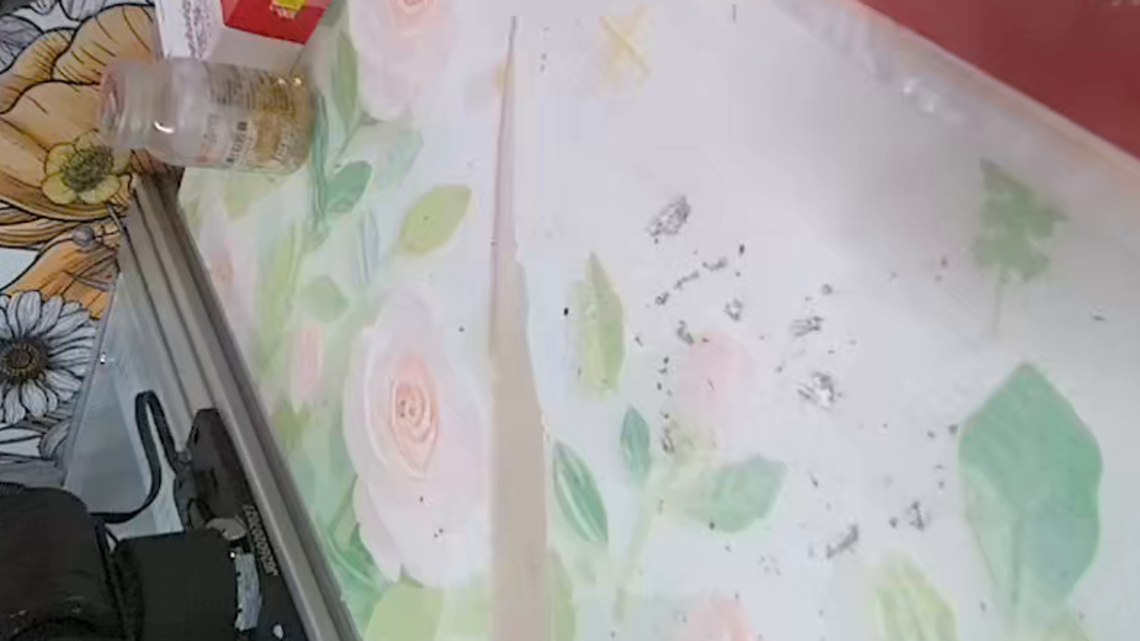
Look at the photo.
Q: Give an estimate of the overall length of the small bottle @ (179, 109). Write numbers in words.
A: ten centimetres
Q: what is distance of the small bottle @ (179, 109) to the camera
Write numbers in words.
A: forty-six centimetres
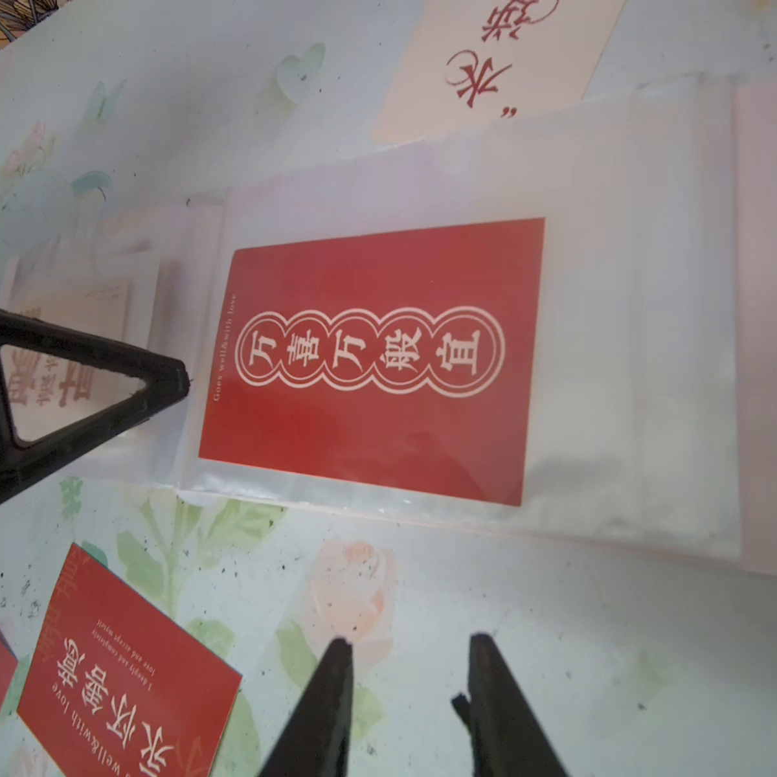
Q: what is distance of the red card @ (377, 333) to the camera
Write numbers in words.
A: eighteen centimetres
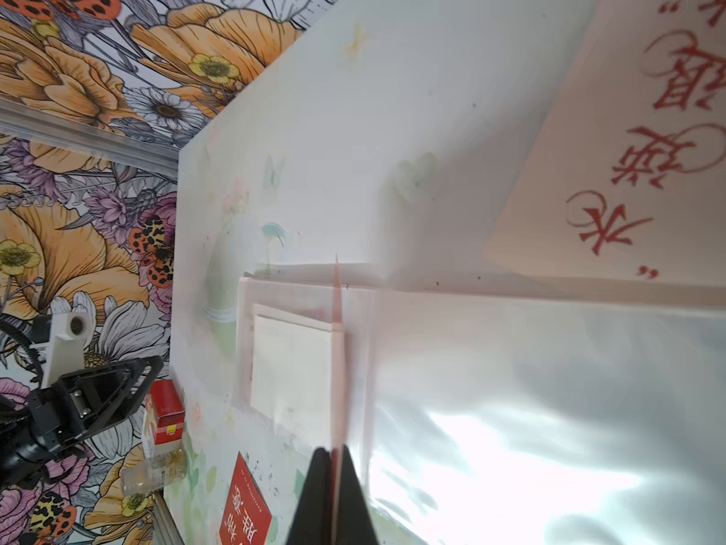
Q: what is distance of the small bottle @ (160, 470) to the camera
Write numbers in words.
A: fifty-three centimetres
